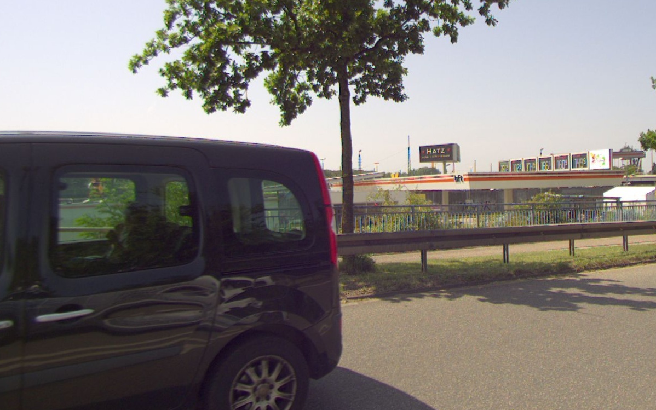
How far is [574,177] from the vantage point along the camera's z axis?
87.9ft

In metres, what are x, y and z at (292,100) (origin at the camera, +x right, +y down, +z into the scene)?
(-0.72, -2.09, 11.36)

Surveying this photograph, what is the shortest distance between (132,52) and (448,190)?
7.06 metres

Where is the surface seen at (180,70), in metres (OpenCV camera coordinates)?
(-2.62, -2.35, 10.15)

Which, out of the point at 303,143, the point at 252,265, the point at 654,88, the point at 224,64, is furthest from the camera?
the point at 654,88

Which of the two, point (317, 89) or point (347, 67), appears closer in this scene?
point (347, 67)

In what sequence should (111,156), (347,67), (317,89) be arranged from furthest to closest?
(317,89) > (347,67) > (111,156)

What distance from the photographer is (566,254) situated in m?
10.5

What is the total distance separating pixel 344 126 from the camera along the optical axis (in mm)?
9158

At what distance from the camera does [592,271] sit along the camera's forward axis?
9.17m

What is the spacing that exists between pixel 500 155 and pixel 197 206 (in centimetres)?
3655

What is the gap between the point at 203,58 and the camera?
8868 mm

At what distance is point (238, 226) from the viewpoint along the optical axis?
356 centimetres

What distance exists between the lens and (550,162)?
3241 centimetres

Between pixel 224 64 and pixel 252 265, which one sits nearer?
pixel 252 265

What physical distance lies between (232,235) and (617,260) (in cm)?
953

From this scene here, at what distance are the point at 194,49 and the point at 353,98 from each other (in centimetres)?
284

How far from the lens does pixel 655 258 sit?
10.9 m

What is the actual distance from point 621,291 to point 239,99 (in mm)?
6759

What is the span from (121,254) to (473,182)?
24323mm

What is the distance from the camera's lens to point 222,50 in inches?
341

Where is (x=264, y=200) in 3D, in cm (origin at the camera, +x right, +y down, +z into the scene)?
(-39, -3, 341)
